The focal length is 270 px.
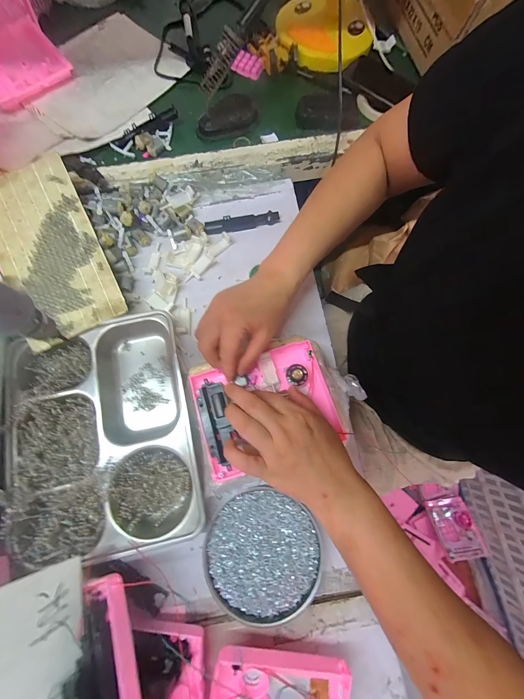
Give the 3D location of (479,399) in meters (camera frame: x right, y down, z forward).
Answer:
(0.271, 0.064, 0.350)

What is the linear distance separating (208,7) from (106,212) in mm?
549

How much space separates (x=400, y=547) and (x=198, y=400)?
242 mm

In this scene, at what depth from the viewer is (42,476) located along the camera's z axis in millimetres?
301

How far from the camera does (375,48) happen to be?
0.538m

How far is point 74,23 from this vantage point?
0.554 metres

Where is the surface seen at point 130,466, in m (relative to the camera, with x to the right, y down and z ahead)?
(-0.160, 0.142, 0.315)

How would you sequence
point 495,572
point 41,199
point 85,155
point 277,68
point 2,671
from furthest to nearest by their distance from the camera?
1. point 495,572
2. point 277,68
3. point 85,155
4. point 41,199
5. point 2,671

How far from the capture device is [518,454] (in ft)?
0.959

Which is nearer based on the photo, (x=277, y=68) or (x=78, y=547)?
(x=78, y=547)

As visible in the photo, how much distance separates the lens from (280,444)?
0.255 meters

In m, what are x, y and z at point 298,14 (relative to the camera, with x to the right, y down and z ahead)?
(0.068, -0.653, 0.534)

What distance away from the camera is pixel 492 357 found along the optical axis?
365 mm

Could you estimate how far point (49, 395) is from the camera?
0.329 m

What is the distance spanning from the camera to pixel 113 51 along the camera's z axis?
53.5cm

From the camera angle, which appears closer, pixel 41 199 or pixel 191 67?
pixel 41 199

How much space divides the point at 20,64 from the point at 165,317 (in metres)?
0.575

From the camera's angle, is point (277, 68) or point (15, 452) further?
point (277, 68)

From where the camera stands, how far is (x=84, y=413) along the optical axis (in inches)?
13.06

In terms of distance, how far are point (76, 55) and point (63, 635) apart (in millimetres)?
884

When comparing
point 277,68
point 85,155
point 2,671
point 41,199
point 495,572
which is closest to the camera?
point 2,671

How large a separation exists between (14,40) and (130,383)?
0.666 m

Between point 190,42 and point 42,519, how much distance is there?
823 millimetres
